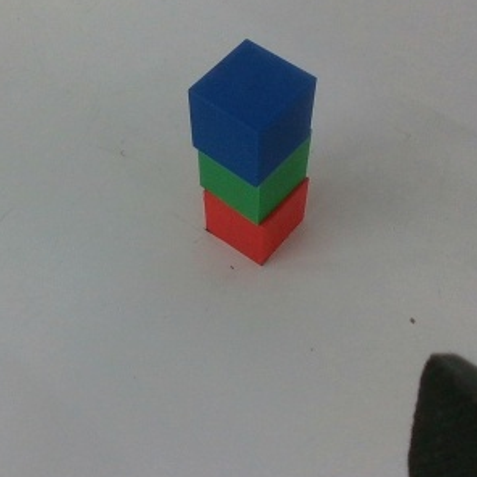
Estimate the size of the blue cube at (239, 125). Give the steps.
Real size ≈ 6.9 cm
Opposite edges: (216, 162), (282, 60)
Size in the image = sqrt((282 - 216)^2 + (162 - 60)^2) = 121 px
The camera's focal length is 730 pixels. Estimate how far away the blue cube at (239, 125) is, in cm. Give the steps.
Depth = focal length * real size / size in the image = 730 * 6.9 / 121 = 41.6 cm
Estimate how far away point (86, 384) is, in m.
0.46
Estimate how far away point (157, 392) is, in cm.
45.5
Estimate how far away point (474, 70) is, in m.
0.58
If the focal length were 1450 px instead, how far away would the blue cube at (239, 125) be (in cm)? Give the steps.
Depth = focal length * real size / size in the image = 1450 * 6.9 / 121 = 82.7 cm
